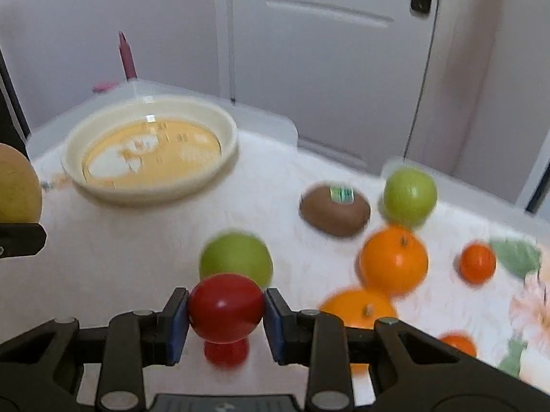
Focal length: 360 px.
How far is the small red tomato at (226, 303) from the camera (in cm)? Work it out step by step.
Physical span ≈ 2.7 cm
Edge pixels: (226, 273), (226, 343)
Apparent span = 343 - 273 = 70 px
Depth = focal length · physical span / apparent span = 360 · 2.7 / 70 = 13.9 cm
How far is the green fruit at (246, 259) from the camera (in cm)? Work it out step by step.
Physical span ≈ 5.1 cm
Edge pixels: (202, 252), (272, 263)
Apparent span = √((272 - 202)² + (263 - 252)²) = 71 px
Depth = focal length · physical span / apparent span = 360 · 5.1 / 71 = 25.9 cm
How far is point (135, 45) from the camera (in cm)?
104.5
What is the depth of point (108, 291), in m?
0.280
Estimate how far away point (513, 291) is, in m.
0.252
